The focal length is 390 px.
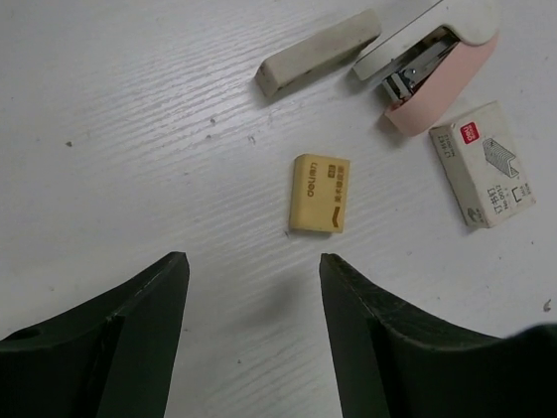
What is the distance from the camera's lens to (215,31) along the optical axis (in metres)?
0.168

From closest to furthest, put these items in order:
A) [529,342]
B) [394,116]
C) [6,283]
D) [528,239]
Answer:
[529,342] < [6,283] < [394,116] < [528,239]

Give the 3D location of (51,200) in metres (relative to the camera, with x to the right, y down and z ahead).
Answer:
(-0.091, -0.004, 0.152)

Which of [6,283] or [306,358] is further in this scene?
[306,358]

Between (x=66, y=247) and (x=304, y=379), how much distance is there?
119 mm

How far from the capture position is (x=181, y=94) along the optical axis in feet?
0.540

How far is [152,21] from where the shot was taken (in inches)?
6.37

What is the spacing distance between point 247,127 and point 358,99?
0.182 feet

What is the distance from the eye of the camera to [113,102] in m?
0.158

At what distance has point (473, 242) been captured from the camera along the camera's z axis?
201 mm

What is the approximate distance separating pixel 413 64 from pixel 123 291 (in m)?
0.147

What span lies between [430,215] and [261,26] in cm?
12.0

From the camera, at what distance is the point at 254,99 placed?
0.172 m

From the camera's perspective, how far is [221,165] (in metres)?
0.169

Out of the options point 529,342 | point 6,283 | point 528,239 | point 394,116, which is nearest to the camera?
point 529,342

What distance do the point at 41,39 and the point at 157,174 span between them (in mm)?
69

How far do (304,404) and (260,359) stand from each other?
0.102ft

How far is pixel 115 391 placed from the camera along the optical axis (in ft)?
0.258

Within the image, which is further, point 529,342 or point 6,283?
point 6,283

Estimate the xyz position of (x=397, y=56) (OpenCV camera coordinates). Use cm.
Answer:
(4.9, -6.3, 16.1)

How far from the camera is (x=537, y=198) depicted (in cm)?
21.1

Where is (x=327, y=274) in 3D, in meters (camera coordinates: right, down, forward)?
(0.016, 0.022, 0.130)
